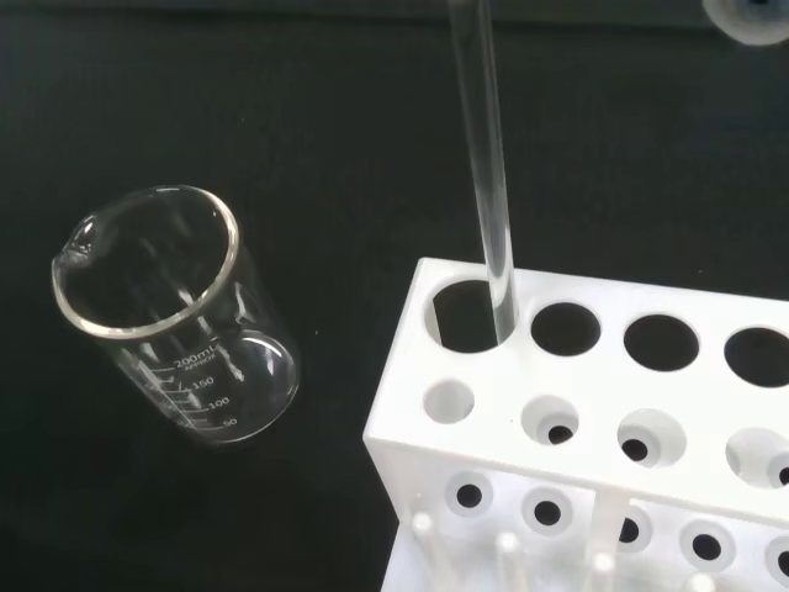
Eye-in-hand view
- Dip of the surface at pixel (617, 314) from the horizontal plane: 0 degrees
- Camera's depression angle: 54 degrees
